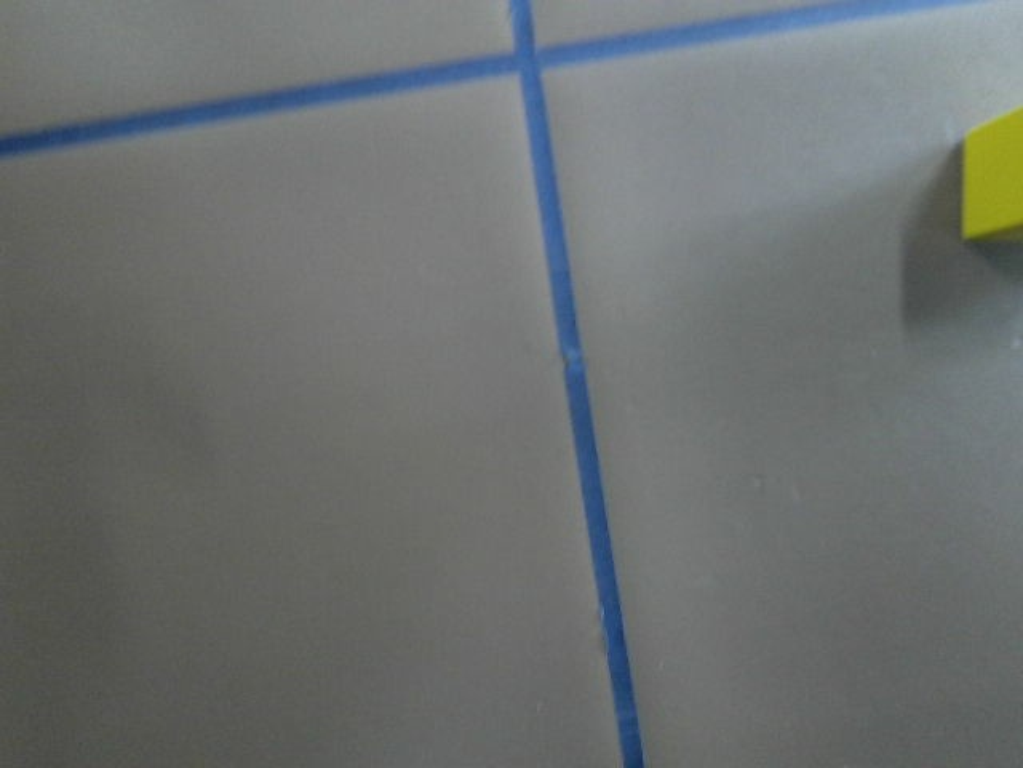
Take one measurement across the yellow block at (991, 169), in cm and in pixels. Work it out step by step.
Real span ≈ 5.2 cm
Edges: (991, 120), (991, 240)
Apparent span = 240 - 120 = 120 px
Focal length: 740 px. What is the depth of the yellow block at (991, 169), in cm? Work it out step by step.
Depth = focal length × real span / apparent span = 740 × 5.2 / 120 = 32.1 cm
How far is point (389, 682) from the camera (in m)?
0.344
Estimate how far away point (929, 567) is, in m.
0.344
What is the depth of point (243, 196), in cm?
33.8
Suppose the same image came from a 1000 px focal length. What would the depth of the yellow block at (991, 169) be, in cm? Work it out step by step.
Depth = focal length × real span / apparent span = 1000 × 5.2 / 120 = 43.3 cm
